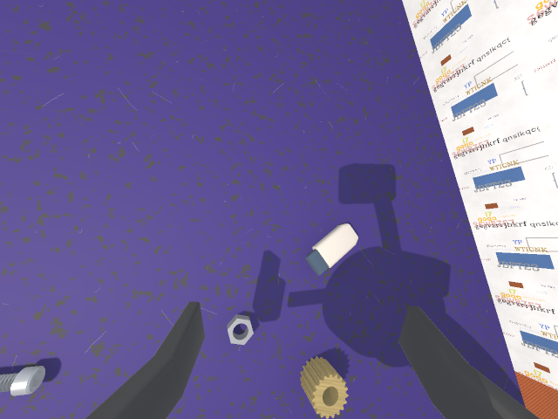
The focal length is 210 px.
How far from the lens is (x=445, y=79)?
44.4 centimetres

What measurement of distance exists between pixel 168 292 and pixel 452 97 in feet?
1.956

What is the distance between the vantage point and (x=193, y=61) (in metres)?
0.172

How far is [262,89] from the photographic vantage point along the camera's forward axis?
185 mm

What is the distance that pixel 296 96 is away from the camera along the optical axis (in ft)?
0.631

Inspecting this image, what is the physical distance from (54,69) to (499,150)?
603 mm

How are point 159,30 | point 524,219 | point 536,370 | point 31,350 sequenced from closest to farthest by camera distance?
point 31,350, point 159,30, point 524,219, point 536,370

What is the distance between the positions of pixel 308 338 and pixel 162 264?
122 millimetres

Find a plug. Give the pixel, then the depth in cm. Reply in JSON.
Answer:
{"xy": [331, 248], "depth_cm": 17.0}

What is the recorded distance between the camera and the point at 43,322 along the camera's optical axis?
12.7 centimetres

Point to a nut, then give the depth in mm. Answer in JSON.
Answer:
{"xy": [245, 334], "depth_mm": 151}

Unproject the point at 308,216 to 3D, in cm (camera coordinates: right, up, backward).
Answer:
(2.5, -0.6, -18.0)

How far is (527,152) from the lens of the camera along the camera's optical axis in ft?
1.161

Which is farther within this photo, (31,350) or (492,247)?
(492,247)

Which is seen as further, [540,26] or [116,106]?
[540,26]

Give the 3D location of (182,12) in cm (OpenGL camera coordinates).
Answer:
(-7.9, 16.1, -17.5)

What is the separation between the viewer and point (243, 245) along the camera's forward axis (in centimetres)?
16.3

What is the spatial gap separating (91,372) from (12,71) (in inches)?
7.85

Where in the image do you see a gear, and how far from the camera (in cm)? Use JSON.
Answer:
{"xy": [318, 381], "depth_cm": 14.3}

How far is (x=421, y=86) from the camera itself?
23.5cm
